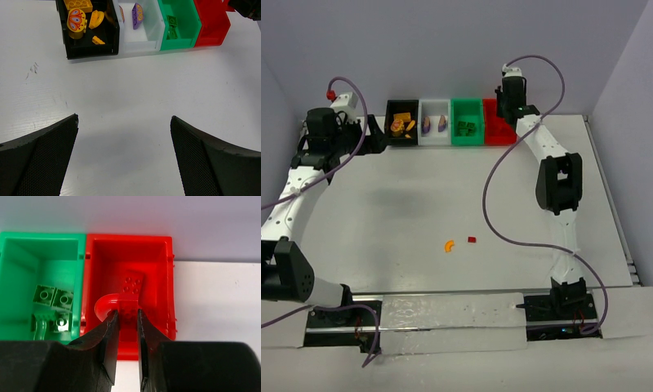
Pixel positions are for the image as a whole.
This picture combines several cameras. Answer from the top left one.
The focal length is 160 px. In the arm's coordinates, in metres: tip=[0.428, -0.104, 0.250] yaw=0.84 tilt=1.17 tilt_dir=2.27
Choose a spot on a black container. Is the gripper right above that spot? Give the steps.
Black container: at (88, 52)
Going straight down, the gripper lands at: (95, 131)
Error right in the image ≈ -0.033 m
Error up in the image ≈ 0.173 m
Image right, in the arm's axes = (cos(yaw), sin(yaw)) = (cos(0.84), sin(0.84)) = (0.667, 0.745)
Image up, in the arm's axes = (-sin(yaw), cos(yaw)) = (-0.745, 0.667)
Move = error right · image right + error up · image up = -0.033 · (0.667, 0.745) + 0.173 · (-0.745, 0.667) = (-0.151, 0.091) m
New position = tip + move = (0.428, -0.104) + (-0.151, 0.091) = (0.277, -0.013) m
Length of the move = √((-0.151)² + 0.091²) = 0.176 m
Lined up (within 0.02 m)? 0.176 ≥ 0.02, so no
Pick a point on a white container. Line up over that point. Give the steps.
White container: at (142, 43)
Going straight down, the gripper lands at: (95, 131)
Error right in the image ≈ 0.098 m
Error up in the image ≈ 0.221 m
Image right, in the arm's axes = (cos(yaw), sin(yaw)) = (cos(0.84), sin(0.84)) = (0.667, 0.745)
Image up, in the arm's axes = (-sin(yaw), cos(yaw)) = (-0.745, 0.667)
Move = error right · image right + error up · image up = 0.098 · (0.667, 0.745) + 0.221 · (-0.745, 0.667) = (-0.099, 0.220) m
New position = tip + move = (0.428, -0.104) + (-0.099, 0.220) = (0.329, 0.116) m
Length of the move = √((-0.099)² + 0.220²) = 0.241 m
Lined up already (within 0.02 m)? 0.241 ≥ 0.02, so no
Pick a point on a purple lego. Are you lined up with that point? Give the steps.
Purple lego: at (137, 14)
Going straight down, the gripper lands at: (95, 131)
Error right in the image ≈ 0.084 m
Error up in the image ≈ 0.311 m
Image right, in the arm's axes = (cos(yaw), sin(yaw)) = (cos(0.84), sin(0.84)) = (0.667, 0.745)
Image up, in the arm's axes = (-sin(yaw), cos(yaw)) = (-0.745, 0.667)
Move = error right · image right + error up · image up = 0.084 · (0.667, 0.745) + 0.311 · (-0.745, 0.667) = (-0.176, 0.270) m
New position = tip + move = (0.428, -0.104) + (-0.176, 0.270) = (0.252, 0.166) m
Length of the move = √((-0.176)² + 0.270²) = 0.322 m
Lined up (within 0.02 m)? 0.322 ≥ 0.02, so no
